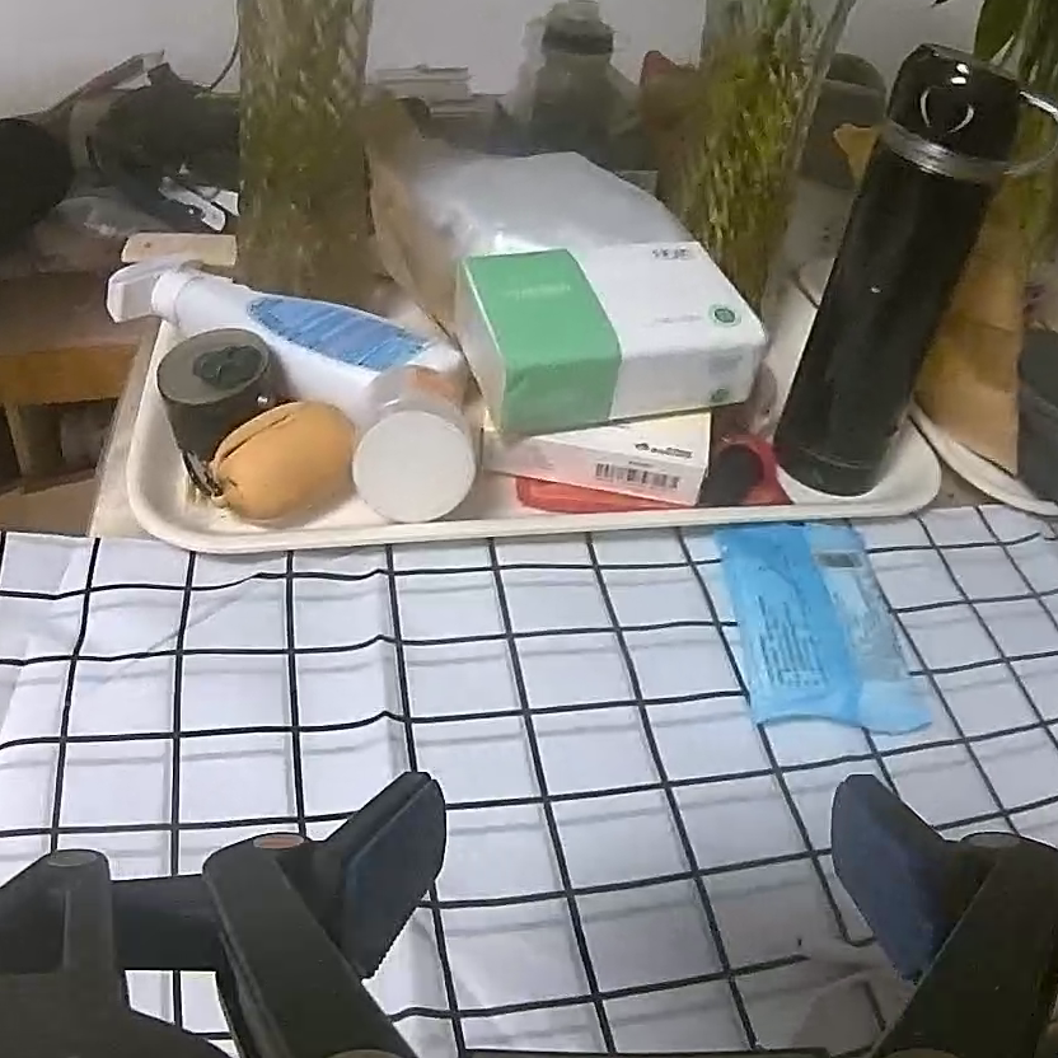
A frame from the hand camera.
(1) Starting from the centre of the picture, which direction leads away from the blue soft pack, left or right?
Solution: Left
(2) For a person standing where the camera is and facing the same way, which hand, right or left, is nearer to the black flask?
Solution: Right
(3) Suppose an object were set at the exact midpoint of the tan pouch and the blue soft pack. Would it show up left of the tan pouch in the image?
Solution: No
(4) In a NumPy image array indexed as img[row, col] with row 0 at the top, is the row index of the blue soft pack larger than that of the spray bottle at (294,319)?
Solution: Yes
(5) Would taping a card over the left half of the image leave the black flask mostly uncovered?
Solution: Yes
